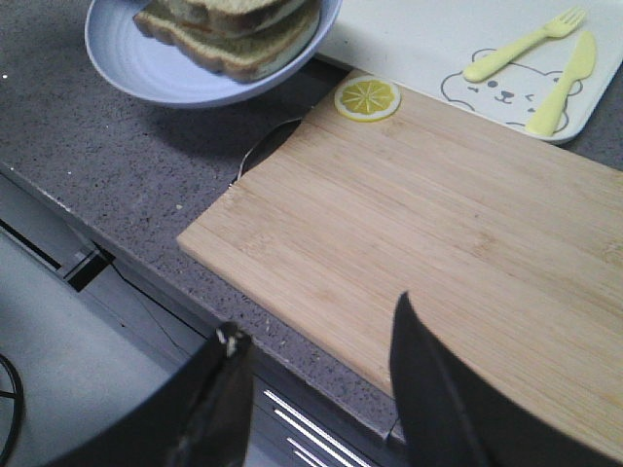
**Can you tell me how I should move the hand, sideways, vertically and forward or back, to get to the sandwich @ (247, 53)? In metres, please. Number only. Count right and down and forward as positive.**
[-0.054, -0.063, 0.313]

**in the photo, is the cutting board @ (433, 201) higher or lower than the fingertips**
higher

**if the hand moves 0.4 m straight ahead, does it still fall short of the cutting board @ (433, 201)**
no

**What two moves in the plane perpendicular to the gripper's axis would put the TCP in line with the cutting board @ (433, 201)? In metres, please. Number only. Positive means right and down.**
[0.089, 0.041]

